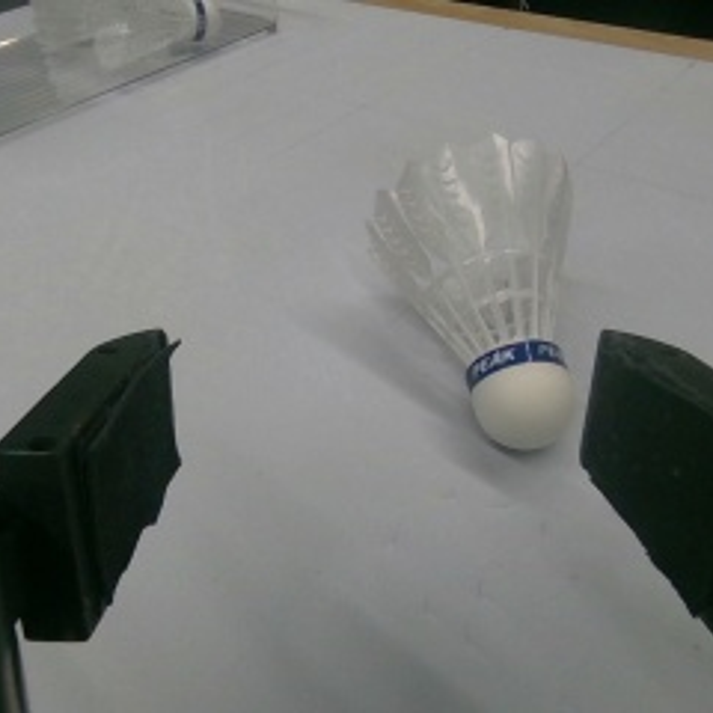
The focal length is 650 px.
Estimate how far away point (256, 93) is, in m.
0.358
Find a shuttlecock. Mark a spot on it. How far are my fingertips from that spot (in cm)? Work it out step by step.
Where the fingertips would meet: at (379, 406), depth ≈ 11.2 cm
Shuttlecock: at (470, 218), depth ≈ 17.6 cm
Forward = object depth − fingertip depth = 17.6 − 11.2 = 6.4 cm
Right of the fingertips ≈ 3.0 cm
Down from the fingertips ≈ -4.6 cm
Distance = √(forward² + right² + down²) = √(6.4² + 3.0² + (-4.6)²) = 8.4 cm
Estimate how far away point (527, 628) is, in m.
0.134
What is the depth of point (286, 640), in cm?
13.7
